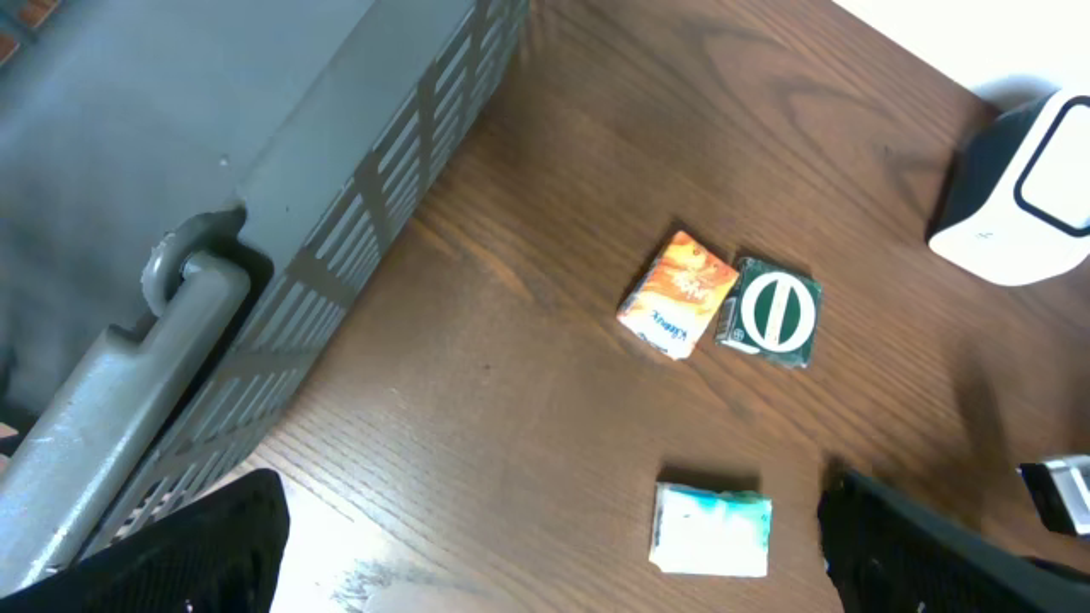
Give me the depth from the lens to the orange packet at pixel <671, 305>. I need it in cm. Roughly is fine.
Approx. 37 centimeters

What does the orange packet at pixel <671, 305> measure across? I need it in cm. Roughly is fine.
Approx. 5 centimeters

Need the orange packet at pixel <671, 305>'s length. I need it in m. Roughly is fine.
Approx. 0.07 meters

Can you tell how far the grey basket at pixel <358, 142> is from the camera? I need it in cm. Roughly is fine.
Approx. 18 centimeters

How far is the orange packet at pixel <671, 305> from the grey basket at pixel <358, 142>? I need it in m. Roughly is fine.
Approx. 0.24 meters

